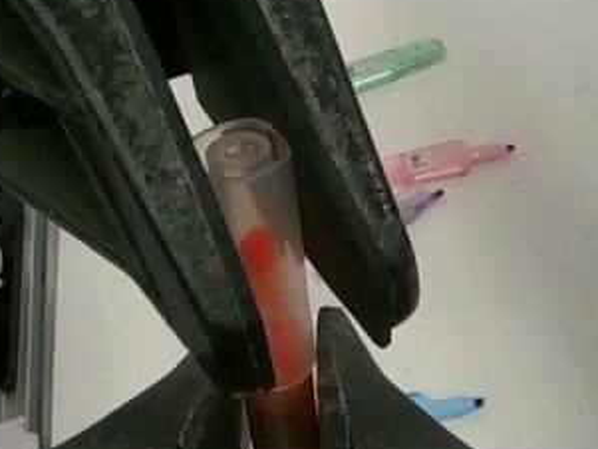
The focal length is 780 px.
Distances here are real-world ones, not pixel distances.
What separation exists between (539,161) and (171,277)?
1.626 feet

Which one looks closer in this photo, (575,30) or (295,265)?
(295,265)

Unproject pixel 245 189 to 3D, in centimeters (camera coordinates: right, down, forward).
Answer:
(-0.6, -0.4, 8.4)

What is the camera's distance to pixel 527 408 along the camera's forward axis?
1.481ft

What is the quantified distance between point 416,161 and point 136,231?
481 millimetres

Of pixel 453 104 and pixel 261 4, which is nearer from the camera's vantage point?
pixel 261 4

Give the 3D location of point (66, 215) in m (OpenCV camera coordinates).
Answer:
(-0.033, -0.001, 0.111)

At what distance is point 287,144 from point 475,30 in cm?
57.1

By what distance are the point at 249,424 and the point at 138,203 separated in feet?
0.162

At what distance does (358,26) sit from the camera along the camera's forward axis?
2.160 ft

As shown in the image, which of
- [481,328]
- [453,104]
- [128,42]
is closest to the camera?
[128,42]

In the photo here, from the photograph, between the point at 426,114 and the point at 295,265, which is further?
the point at 426,114

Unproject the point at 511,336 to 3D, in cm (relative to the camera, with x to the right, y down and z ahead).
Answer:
(13.2, 7.0, 47.8)

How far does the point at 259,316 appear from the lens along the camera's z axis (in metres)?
0.085

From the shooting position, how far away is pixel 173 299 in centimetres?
8.3

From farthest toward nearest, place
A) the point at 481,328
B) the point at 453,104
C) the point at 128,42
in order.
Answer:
the point at 453,104 → the point at 481,328 → the point at 128,42

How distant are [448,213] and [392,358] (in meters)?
0.112

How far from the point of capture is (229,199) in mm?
84

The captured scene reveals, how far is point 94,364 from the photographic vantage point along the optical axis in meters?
0.548

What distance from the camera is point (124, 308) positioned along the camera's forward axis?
0.567 metres

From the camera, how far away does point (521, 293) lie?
491mm

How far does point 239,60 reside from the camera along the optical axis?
0.097 meters

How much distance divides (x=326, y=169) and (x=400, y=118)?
1.699ft
